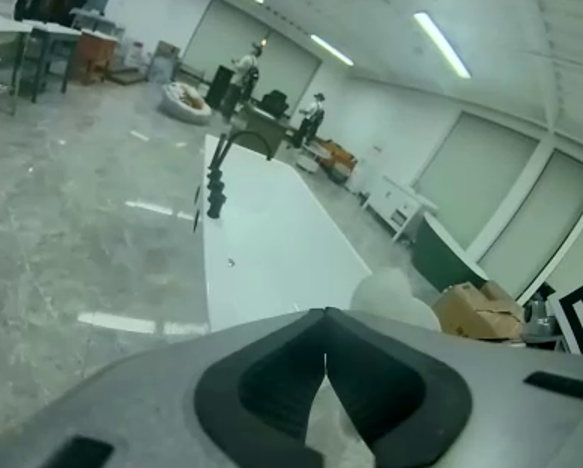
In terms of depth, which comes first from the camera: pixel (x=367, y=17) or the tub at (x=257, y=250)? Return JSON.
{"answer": "tub at (x=257, y=250)"}
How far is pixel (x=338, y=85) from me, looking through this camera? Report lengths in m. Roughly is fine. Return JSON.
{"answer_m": 5.47}
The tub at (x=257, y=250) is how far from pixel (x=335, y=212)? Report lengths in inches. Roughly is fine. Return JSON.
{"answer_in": 78}
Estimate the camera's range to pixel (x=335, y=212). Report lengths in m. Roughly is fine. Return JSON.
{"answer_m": 3.22}
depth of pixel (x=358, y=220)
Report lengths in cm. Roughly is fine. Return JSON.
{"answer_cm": 340}
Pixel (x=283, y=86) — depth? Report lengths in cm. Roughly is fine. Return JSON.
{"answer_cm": 550}
